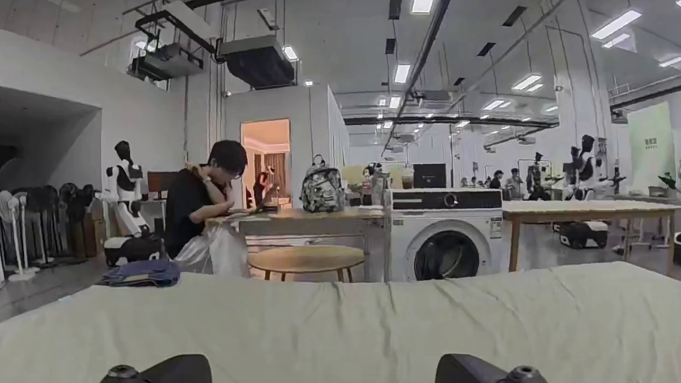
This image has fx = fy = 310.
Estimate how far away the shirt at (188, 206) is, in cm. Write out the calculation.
Actual size ≈ 42.0 cm
Edges: (185, 245), (192, 172)
Apparent size = √((192 - 185)² + (245 - 172)²) = 73 px
Depth = focal length · actual size / apparent size = 310 · 42.0 / 73 = 178.4 cm
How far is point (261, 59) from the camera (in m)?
5.115
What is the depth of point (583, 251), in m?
3.245
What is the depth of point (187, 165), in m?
1.685
